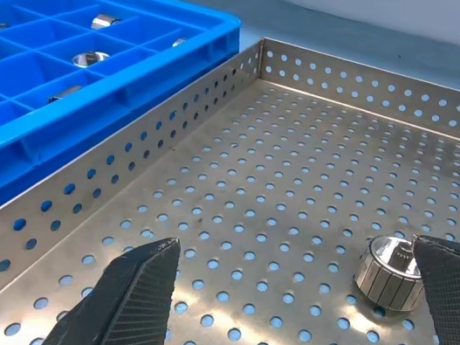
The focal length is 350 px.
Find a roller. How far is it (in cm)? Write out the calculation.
Position in the image: (389, 271)
Endpoints: (380, 306), (402, 239)
Apparent size = sqrt((402 - 380)**2 + (306 - 239)**2) = 71 px
True size ~ 3.8 cm
Distance from the camera = focal length * true size / apparent size = 350 * 3.8 / 71 = 18.7 cm
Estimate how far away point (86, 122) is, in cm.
21.4
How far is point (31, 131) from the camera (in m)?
0.182
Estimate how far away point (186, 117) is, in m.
0.275
